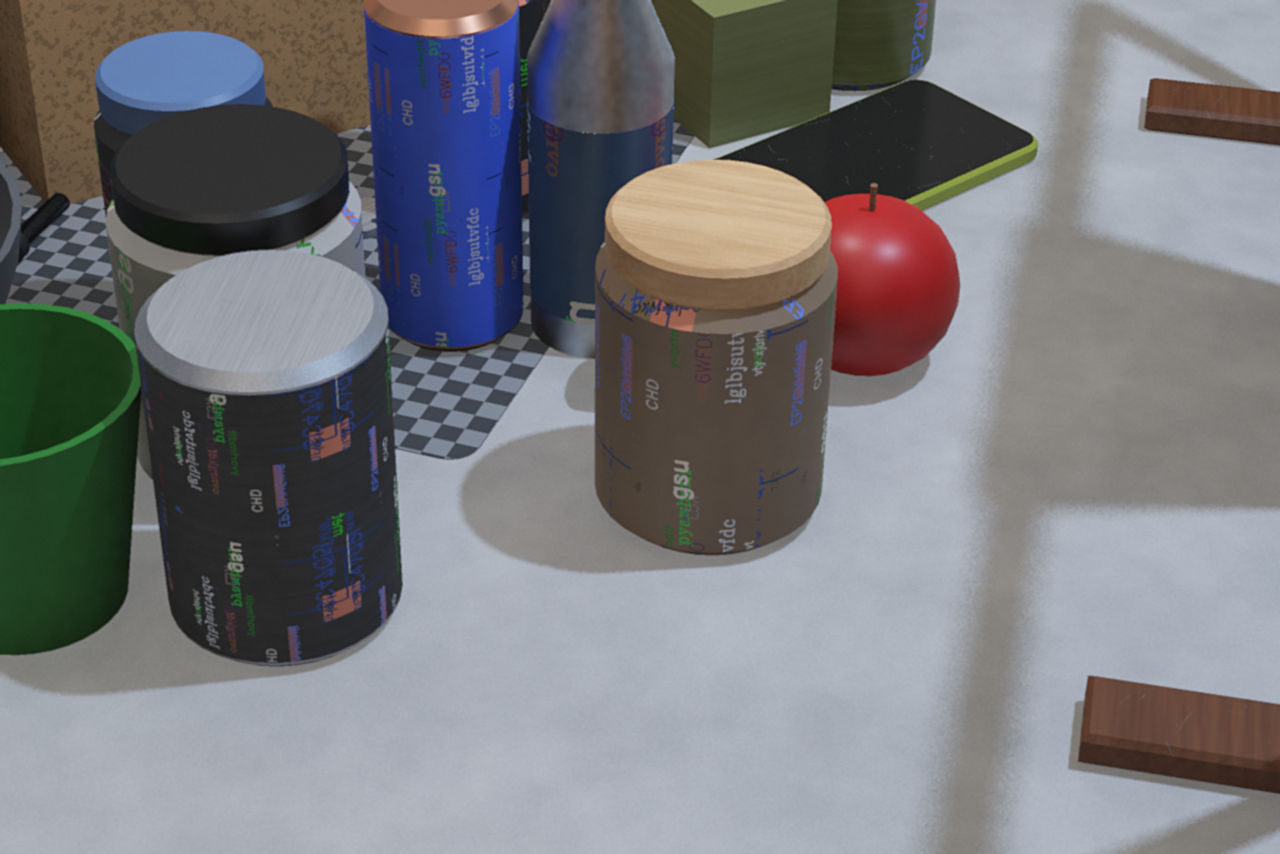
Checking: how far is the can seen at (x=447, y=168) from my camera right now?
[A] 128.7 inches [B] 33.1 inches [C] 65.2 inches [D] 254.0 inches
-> [B] 33.1 inches
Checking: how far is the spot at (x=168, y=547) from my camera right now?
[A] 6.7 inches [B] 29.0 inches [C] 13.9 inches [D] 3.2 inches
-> [B] 29.0 inches
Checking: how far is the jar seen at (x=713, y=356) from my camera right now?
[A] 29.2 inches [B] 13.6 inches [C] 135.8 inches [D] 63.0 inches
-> [A] 29.2 inches
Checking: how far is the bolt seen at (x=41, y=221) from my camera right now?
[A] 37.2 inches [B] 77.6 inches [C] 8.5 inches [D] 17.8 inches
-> [A] 37.2 inches
